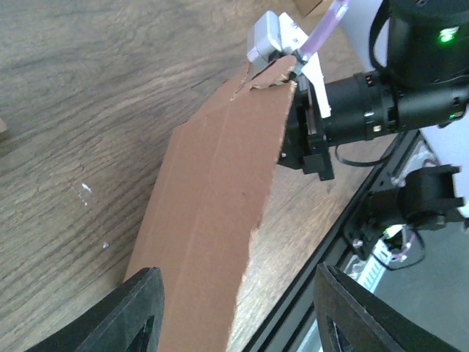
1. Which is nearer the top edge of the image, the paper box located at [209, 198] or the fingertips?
the paper box located at [209, 198]
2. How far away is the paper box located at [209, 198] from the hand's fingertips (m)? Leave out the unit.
0.085
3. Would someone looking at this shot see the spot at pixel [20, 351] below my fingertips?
yes
